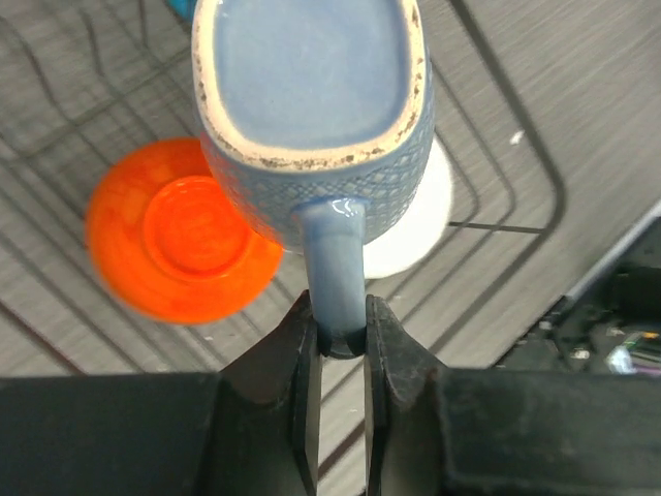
[INFO] direct distance pixel (369, 145)–the orange bowl at (175, 233): 16 centimeters
[INFO] camera-to-orange bowl at (175, 233) distance: 22 centimeters
[INFO] the dish rack at (531, 165) vs the small grey-blue mug at (314, 114) closest: The small grey-blue mug
[INFO] Euclidean distance the dish rack at (531, 165) to the small grey-blue mug at (314, 114): 37 centimeters
[INFO] distance camera to pixel (149, 70): 28 centimeters
